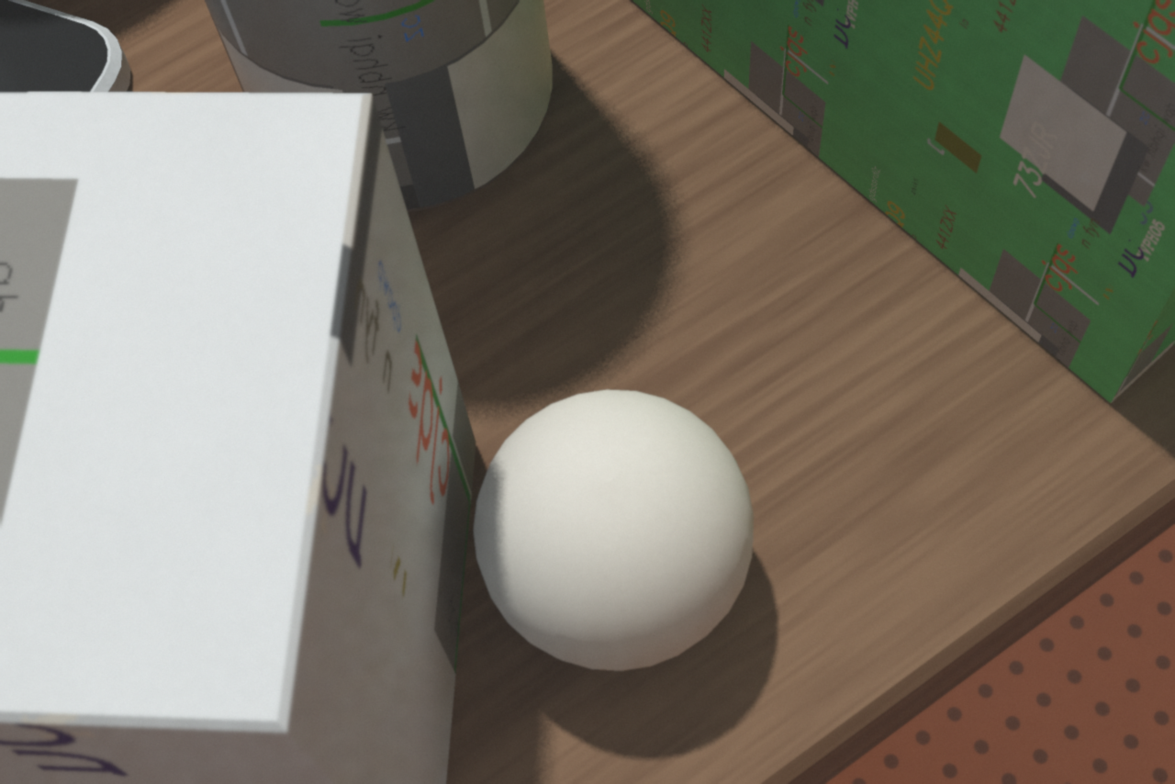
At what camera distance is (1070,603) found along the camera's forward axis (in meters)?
0.99

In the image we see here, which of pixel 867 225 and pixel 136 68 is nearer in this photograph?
pixel 867 225

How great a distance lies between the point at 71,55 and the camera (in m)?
0.29

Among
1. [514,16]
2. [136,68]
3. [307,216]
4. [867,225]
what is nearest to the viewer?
[307,216]

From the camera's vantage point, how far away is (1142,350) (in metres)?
0.24

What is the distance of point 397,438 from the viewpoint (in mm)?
191

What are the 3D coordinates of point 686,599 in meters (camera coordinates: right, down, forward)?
(0.013, 0.028, 0.212)

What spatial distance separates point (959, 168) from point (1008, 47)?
3.2 cm

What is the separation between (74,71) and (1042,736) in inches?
31.98

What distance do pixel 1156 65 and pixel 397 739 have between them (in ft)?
0.40

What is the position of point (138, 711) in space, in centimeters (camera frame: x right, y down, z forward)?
(-4.0, 2.9, 14.3)

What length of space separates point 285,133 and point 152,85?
13.4cm

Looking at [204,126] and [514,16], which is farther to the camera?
[514,16]

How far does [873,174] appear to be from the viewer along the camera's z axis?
26.5 cm

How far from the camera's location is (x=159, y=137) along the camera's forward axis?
171 millimetres

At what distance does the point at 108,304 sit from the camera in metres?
0.16

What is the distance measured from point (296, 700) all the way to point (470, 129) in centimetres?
13.2

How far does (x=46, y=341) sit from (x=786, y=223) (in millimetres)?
143

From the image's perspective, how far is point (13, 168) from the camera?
0.17 meters

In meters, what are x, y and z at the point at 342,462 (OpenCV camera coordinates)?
(-0.025, 0.007, 0.163)

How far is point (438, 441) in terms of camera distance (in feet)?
0.72

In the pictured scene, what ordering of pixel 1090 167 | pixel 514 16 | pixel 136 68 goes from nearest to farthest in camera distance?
pixel 1090 167, pixel 514 16, pixel 136 68
